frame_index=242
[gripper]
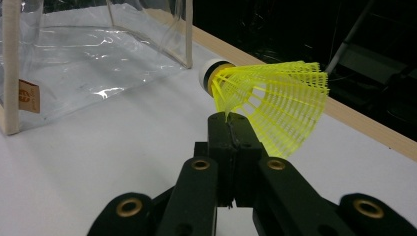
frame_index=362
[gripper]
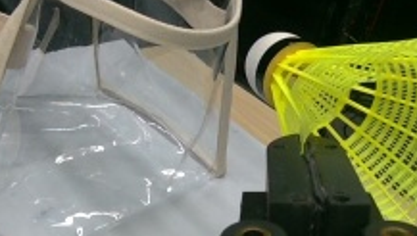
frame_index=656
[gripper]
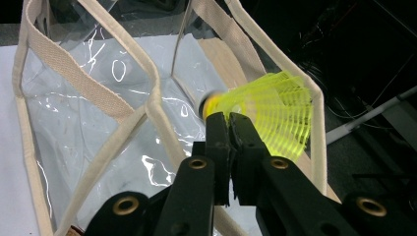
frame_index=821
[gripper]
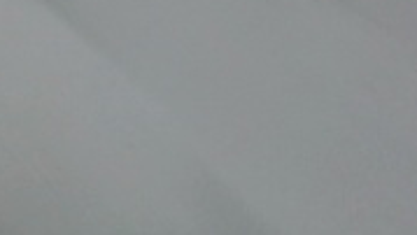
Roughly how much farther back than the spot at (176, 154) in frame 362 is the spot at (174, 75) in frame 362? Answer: 13.9cm
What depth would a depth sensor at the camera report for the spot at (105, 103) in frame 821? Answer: 22.4cm
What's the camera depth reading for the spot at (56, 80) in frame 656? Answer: 28.6cm
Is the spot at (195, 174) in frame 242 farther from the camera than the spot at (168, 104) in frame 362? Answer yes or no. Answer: no
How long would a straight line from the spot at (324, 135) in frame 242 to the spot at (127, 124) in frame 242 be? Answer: 24.7cm
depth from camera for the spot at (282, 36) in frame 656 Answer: 147.7cm
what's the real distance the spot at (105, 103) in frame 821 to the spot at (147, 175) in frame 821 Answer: 4.2cm
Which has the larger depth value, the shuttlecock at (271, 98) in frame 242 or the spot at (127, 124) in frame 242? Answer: the spot at (127, 124) in frame 242
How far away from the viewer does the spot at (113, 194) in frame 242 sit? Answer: 18.9cm
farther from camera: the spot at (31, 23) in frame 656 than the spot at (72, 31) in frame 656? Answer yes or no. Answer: no
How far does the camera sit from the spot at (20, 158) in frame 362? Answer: 40.3cm
